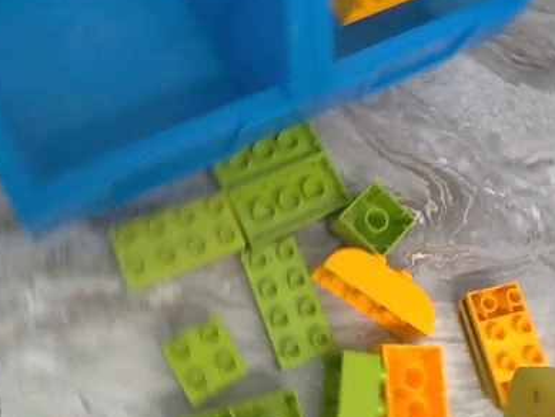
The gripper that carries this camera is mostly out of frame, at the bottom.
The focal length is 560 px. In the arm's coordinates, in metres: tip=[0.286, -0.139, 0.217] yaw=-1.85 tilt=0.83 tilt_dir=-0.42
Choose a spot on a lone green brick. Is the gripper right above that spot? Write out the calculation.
Lone green brick: pixel (204, 357)
Spot straight below the gripper: (183, 403)
Gap right in the picture ≈ 0.009 m
Gap up in the picture ≈ 0.020 m
Picture right, in the arm's axes = (cos(yaw), sin(yaw)) = (cos(-1.85), sin(-1.85)) = (-0.276, -0.961)
Picture up, in the arm's axes = (-sin(yaw), cos(yaw)) = (0.961, -0.276)
Move = gap right × picture right + gap up × picture up = 0.009 × (-0.276, -0.961) + 0.020 × (0.961, -0.276) = (0.017, -0.014) m
Goal = tip + move = (0.286, -0.139) + (0.017, -0.014) = (0.303, -0.153) m
Distance to move = √(0.017² + (-0.014)²) = 0.022 m
Lined up (within 0.02 m)? 0.022 ≥ 0.02, so no
